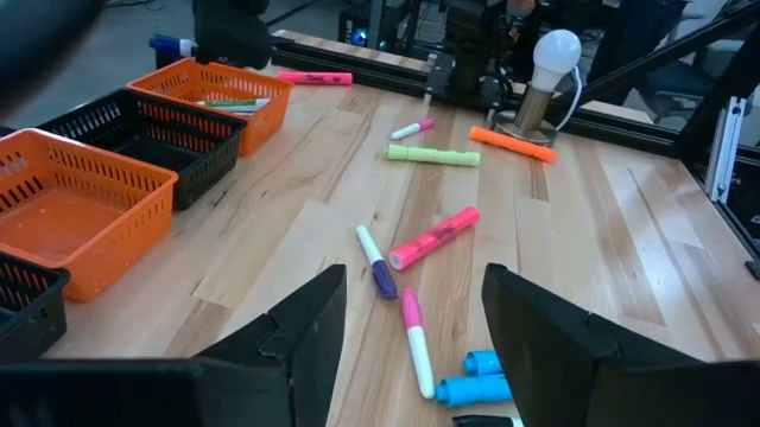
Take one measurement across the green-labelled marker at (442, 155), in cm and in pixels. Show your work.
True size ≈ 12.0 cm
Edges: (386, 151), (478, 159)
Apparent size = √((478 - 386)² + (159 - 151)²) = 92 px
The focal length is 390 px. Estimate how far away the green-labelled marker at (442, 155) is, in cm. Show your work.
Distance from the camera = focal length × true size / apparent size = 390 × 12.0 / 92 = 50.9 cm
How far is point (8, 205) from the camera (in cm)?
32.3
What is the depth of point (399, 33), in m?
2.72
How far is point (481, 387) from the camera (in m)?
0.26
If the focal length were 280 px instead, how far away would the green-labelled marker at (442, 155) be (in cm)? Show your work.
Distance from the camera = focal length × true size / apparent size = 280 × 12.0 / 92 = 36.5 cm
